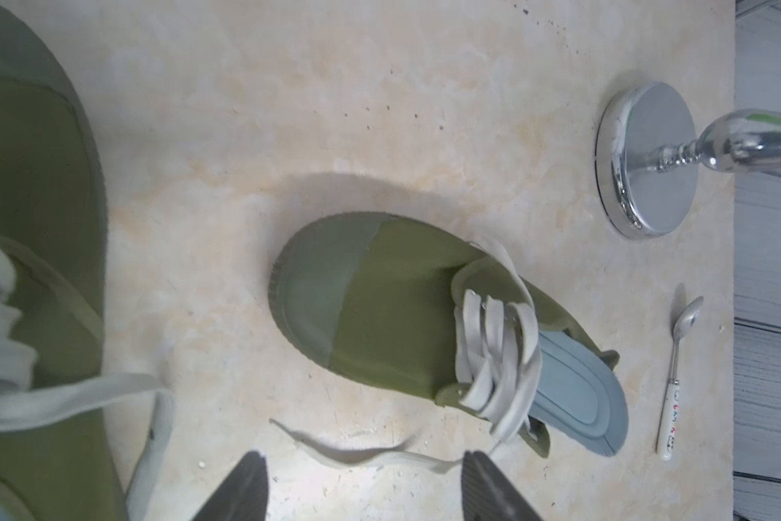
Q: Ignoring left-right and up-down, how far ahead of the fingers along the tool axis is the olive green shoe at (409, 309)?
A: about 10.1cm
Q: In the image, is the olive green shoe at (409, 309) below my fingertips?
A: no
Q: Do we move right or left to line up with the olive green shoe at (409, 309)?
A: right
